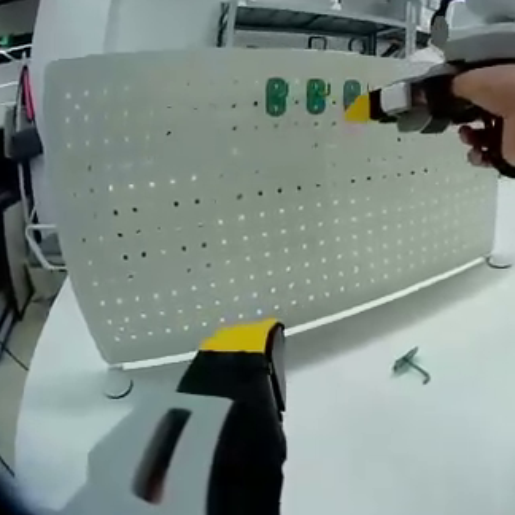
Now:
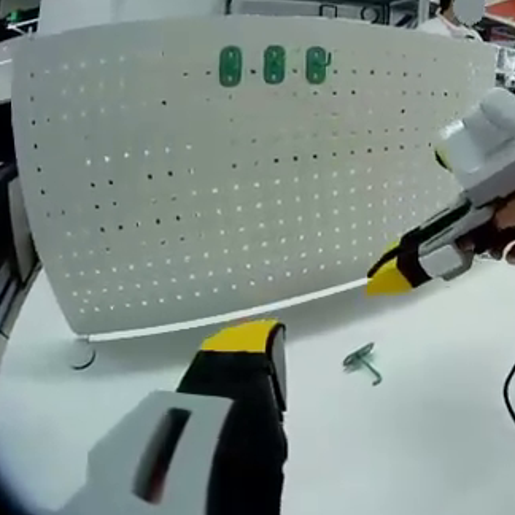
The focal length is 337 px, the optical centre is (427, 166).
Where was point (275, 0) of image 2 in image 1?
[267, 32]
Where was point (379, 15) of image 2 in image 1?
[365, 46]
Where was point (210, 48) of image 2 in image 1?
[256, 80]
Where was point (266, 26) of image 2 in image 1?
[307, 60]
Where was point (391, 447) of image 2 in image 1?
[453, 434]
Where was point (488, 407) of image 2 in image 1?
out of view
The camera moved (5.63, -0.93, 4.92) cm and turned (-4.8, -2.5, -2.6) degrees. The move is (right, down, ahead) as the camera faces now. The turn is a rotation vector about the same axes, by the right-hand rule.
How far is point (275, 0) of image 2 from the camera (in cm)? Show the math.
In image 1: (267, 32)
Lens distortion: too large to triangulate
Estimated depth ≈ 231.3 cm
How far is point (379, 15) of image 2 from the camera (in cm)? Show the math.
In image 1: (365, 46)
Lens distortion: too large to triangulate
Estimated depth ≈ 298.8 cm
